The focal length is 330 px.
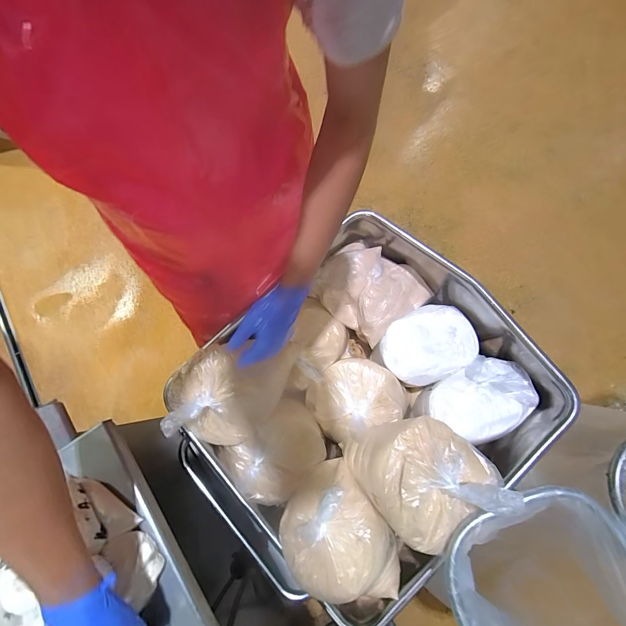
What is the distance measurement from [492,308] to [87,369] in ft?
5.509

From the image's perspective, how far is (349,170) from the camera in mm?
416

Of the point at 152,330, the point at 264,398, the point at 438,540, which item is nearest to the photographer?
the point at 438,540

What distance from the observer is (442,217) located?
1.580 m

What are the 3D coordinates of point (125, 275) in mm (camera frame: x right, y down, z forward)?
(-927, -185, 1637)

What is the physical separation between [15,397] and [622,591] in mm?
886

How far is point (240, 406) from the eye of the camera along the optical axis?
72.7 centimetres

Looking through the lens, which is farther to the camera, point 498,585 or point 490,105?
point 490,105

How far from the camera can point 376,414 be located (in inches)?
31.09

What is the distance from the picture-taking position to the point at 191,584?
1.546 feet

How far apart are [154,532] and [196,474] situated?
0.306 metres

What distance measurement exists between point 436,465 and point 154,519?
46.9cm

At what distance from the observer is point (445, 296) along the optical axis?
3.113 ft

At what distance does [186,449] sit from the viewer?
2.586 feet

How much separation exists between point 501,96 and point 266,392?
196.9cm

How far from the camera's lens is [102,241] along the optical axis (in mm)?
1670

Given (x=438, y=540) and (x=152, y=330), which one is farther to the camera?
(x=152, y=330)

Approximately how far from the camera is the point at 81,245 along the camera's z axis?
1.674 metres

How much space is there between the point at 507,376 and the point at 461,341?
0.131 m

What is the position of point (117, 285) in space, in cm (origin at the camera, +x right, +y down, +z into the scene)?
(-96.9, -13.8, 164.0)

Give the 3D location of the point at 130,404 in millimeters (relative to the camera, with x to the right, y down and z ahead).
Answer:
(-809, 404, 1468)

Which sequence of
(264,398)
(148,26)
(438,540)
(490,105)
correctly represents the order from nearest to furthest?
(148,26) < (438,540) < (264,398) < (490,105)

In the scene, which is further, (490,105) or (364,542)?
(490,105)
